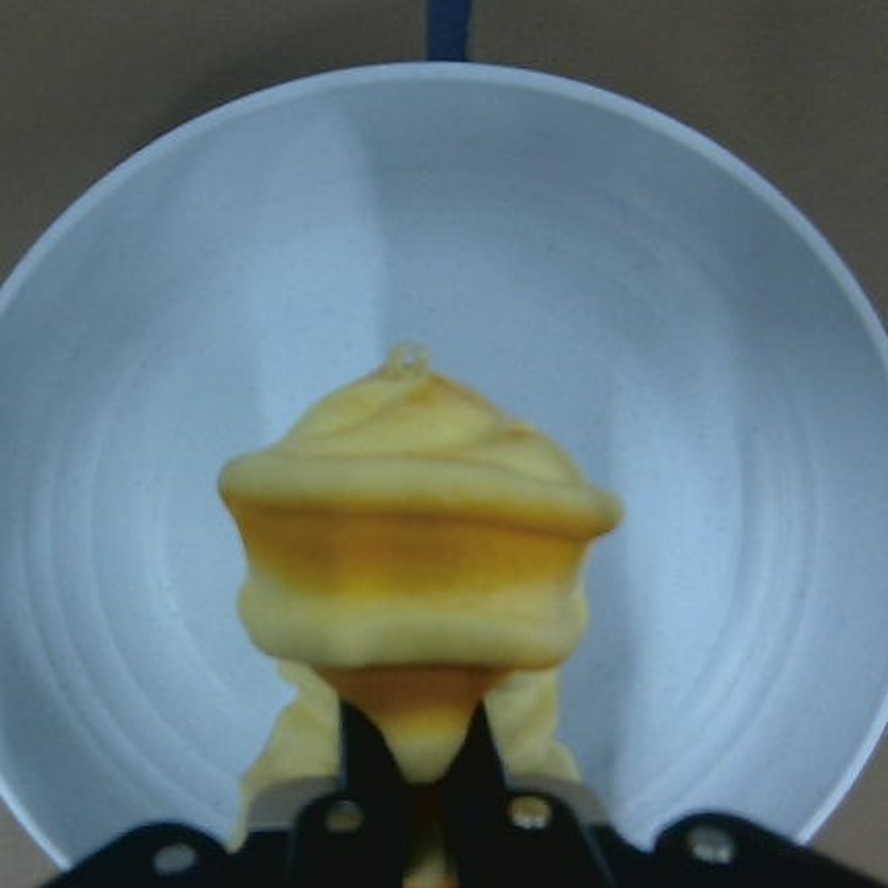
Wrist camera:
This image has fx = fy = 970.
**Is the plate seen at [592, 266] sitting left or right of the fingertips?**
Right.

**tcp to the plate along the approach axis, how far**
5.6 cm.

